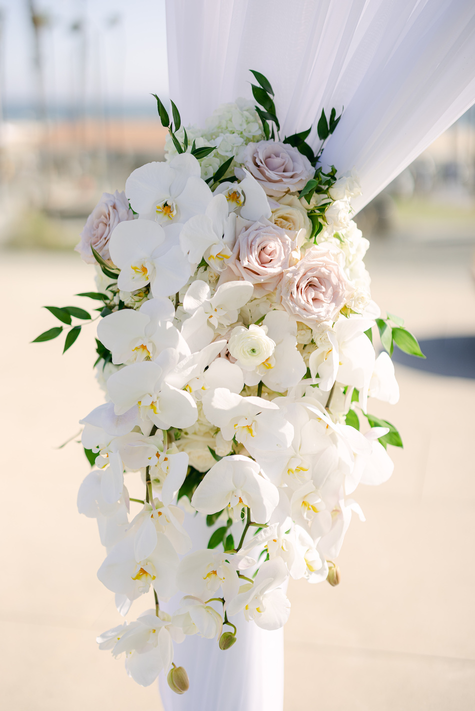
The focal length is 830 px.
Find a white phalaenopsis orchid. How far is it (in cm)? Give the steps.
Position in the image: (141, 332)
Opposite edges: (99, 339), (176, 328)
Apparent span = sqrt((176 - 99)^2 + (339 - 328)^2) = 78 px
Actual span ≈ 9.0 cm
Depth = focal length * actual span / apparent span = 830 * 9.0 / 78 = 95.8 cm
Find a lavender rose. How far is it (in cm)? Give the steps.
Position in the image: (315, 286)
Opposite edges: (297, 320), (337, 247)
Apparent span = sqrt((337 - 297)^2 + (320 - 247)^2) = 83 px
Actual span ≈ 9.6 cm
Depth = focal length * actual span / apparent span = 830 * 9.6 / 83 = 96.0 cm
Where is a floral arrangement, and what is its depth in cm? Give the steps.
Position in the image: (228, 379)
Opposite edges: (181, 690), (253, 72)
Apparent span = sqrt((253 - 181)^2 + (690 - 72)^2) = 622 px
Actual span ≈ 73.0 cm
Depth = focal length * actual span / apparent span = 830 * 73.0 / 622 = 97.4 cm
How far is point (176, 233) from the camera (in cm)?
97.6
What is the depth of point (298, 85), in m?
1.124
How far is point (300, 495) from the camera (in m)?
0.957
